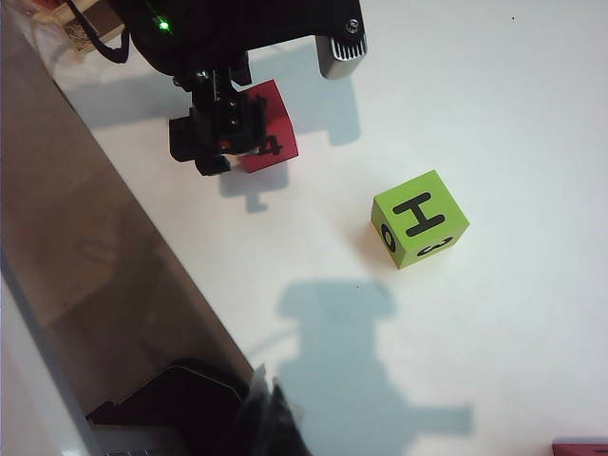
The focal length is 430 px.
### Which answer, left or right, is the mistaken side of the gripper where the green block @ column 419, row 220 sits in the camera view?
left

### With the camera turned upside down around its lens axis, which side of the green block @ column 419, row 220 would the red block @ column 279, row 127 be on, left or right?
right

